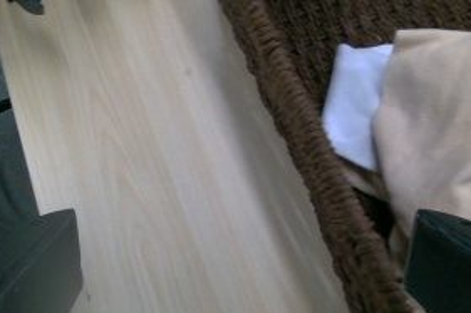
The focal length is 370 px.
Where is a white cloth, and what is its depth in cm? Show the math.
Pixel: (361, 62)
Endpoints: (325, 102), (377, 108)
Size in pixels = √((377 - 325)² + (108 - 102)²) = 52 px
Real size ≈ 3.1 cm
Depth = focal length × real size / size in pixels = 370 × 3.1 / 52 = 22.1 cm
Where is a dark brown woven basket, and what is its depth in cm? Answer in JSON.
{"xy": [289, 30], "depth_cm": 26.8}
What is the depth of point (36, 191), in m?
0.29
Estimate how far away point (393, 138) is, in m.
0.21
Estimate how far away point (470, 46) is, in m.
0.18
